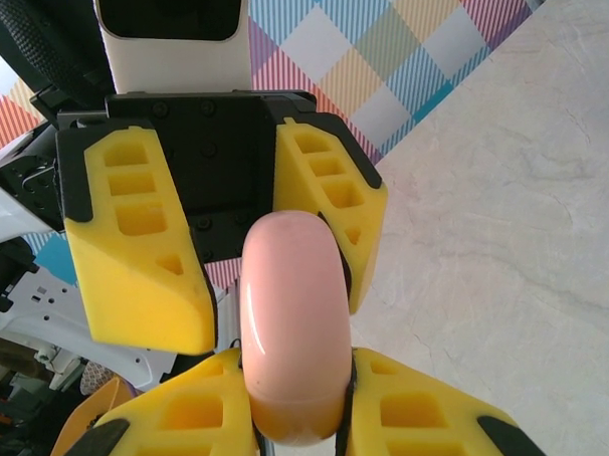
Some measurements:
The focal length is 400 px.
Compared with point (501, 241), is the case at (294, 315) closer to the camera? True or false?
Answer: true
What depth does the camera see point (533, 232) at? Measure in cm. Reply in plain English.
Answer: About 40.4cm.
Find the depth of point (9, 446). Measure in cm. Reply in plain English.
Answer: 293.6cm or so.
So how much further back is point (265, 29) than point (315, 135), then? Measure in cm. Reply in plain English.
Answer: 49.4cm behind.
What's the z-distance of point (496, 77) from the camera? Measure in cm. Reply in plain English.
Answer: Roughly 59.6cm.
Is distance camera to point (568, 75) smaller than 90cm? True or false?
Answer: true
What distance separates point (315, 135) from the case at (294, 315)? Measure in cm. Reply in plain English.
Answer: Estimated: 7.5cm.
